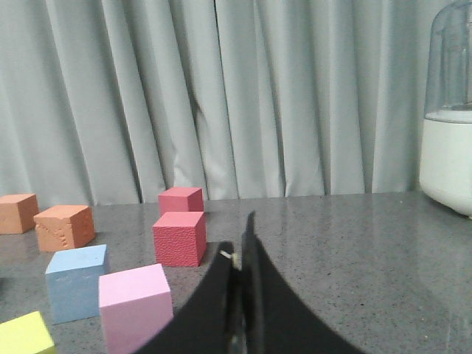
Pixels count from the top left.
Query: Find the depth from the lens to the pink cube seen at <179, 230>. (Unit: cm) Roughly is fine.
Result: 50 cm
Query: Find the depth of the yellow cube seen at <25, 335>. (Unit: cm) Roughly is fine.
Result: 28 cm
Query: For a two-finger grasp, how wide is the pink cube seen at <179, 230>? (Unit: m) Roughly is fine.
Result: 0.08 m
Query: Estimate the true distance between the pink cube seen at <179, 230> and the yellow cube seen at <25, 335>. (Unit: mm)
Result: 234 mm
